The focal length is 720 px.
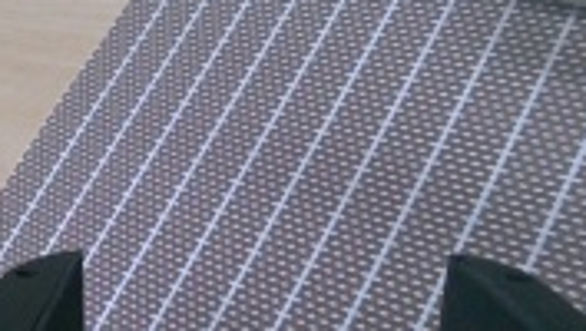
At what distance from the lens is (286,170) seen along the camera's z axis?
6.42 inches

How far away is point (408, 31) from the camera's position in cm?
17.3

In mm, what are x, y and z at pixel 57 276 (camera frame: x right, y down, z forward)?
(-30, 14, 88)

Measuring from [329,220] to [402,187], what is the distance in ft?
0.053

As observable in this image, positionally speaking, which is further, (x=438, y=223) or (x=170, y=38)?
(x=170, y=38)

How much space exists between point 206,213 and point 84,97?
0.188ft

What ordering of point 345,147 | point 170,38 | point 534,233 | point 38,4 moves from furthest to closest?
point 38,4
point 170,38
point 345,147
point 534,233

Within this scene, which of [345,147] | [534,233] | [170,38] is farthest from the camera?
[170,38]

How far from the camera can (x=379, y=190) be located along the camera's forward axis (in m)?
0.154

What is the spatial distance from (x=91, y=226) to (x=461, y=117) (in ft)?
0.289

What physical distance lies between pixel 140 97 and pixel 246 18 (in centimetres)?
3.4

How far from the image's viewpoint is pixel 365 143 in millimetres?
161

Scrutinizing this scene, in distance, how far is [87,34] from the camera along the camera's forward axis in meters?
0.208

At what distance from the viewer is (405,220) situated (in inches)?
5.84

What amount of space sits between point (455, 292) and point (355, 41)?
0.092m

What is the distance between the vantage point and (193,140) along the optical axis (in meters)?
0.175

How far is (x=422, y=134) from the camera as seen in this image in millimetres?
158

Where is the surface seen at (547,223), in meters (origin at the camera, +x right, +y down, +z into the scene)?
(0.046, 0.011, 0.140)

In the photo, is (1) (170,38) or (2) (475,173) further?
(1) (170,38)

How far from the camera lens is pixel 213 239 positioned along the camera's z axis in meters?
0.159

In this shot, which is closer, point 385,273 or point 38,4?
point 385,273

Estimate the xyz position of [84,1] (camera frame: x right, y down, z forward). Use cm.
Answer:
(-6.3, -4.9, 21.7)
